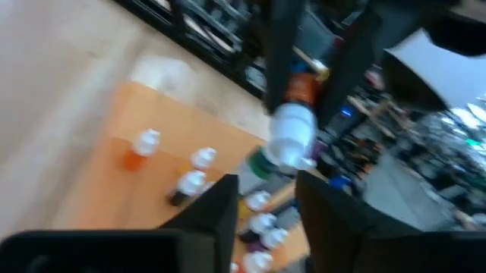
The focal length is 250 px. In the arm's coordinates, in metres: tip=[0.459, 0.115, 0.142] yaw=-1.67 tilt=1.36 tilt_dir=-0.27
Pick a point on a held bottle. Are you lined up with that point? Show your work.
Held bottle: at (292, 136)
Where the gripper would land if it went straight down: (267, 180)
Error right in the image ≈ -0.010 m, after correcting for the viewing angle (in raw pixels, the point is right of the landing spot)
Error up in the image ≈ -0.004 m
Image right, in the arm's axes = (cos(yaw), sin(yaw)) = (cos(-1.67), sin(-1.67)) = (-0.099, -0.995)
Image up, in the arm's axes = (-sin(yaw), cos(yaw)) = (0.995, -0.099)
Move = error right * image right + error up * image up = -0.010 * (-0.099, -0.995) + (-0.004) * (0.995, -0.099) = (-0.003, 0.010) m
New position = tip + move = (0.459, 0.115) + (-0.003, 0.010) = (0.456, 0.125) m
Length of the move = sqrt((-0.003)^2 + 0.010^2) = 0.010 m
Lined up (within 0.02 m)? 0.010 < 0.02, so yes
